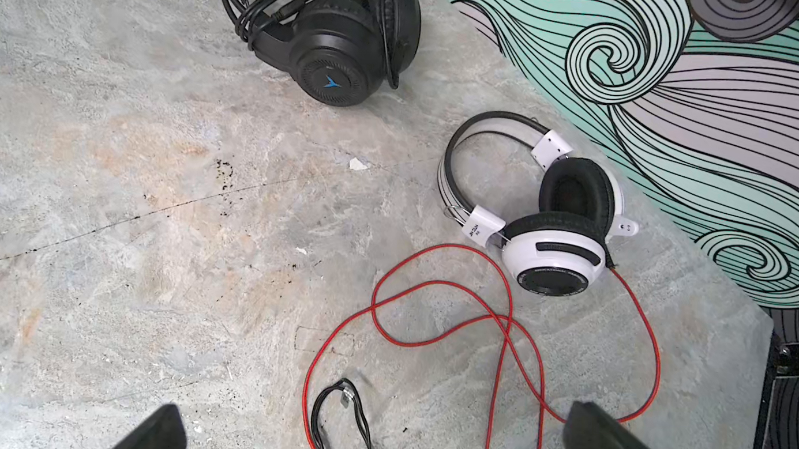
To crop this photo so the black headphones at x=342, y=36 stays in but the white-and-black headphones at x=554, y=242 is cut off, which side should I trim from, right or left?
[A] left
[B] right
B
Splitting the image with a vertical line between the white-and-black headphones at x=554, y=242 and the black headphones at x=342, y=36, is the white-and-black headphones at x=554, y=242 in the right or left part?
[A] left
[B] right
B
